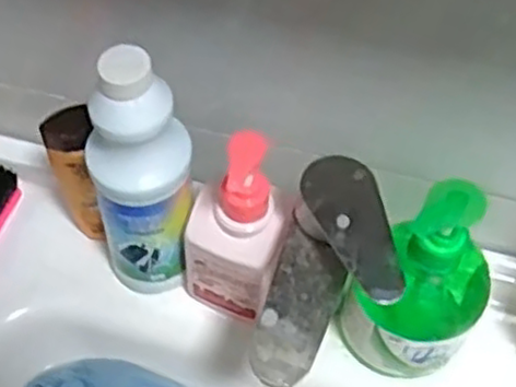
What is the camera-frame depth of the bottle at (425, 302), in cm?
47.2
